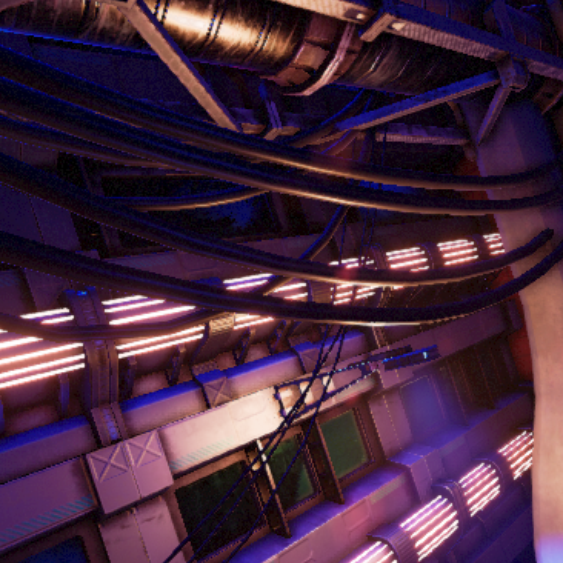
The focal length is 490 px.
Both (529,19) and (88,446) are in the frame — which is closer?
(88,446)

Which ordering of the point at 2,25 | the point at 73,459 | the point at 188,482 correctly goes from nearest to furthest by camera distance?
the point at 2,25 < the point at 73,459 < the point at 188,482

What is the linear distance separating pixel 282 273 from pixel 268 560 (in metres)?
4.68

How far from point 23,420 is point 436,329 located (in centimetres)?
758

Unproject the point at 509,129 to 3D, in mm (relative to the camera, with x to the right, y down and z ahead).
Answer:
(3794, -2458, 8032)

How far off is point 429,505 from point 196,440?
4.48 metres

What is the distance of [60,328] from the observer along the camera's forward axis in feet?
13.7

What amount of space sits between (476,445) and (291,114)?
302 inches

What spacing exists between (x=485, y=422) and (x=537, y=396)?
282cm

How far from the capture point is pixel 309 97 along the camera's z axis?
999 centimetres

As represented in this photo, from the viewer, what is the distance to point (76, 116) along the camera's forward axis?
11.3 ft

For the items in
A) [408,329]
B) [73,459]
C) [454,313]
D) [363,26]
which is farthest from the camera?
[408,329]

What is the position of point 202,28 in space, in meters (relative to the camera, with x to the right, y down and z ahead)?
(-0.61, -2.07, 4.57)

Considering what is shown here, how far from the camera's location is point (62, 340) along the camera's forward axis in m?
4.15

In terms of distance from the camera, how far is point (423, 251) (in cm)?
991

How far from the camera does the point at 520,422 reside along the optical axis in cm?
1095

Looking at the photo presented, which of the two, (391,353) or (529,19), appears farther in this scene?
(529,19)

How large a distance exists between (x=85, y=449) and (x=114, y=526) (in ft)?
3.53

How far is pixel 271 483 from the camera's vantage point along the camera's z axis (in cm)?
733

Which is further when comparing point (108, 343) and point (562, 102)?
point (562, 102)

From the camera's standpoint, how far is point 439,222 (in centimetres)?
1140

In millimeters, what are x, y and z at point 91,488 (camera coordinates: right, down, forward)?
(-2242, 2516, 6005)

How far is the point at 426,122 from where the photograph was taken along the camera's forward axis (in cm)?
1228
